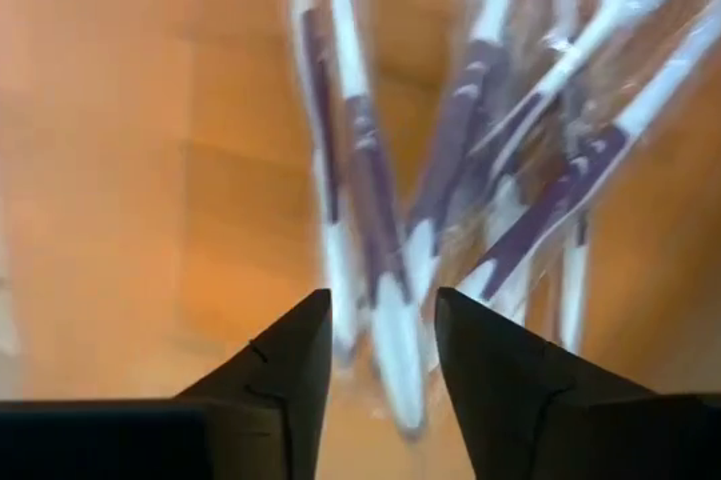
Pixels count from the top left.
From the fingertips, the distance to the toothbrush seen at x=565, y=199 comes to 5.6 cm.
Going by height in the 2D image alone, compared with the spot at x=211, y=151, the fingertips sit lower.
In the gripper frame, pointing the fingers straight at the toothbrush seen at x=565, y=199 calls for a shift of 4.7 cm right and 2.4 cm up.
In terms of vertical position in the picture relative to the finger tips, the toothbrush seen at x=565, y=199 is further up.
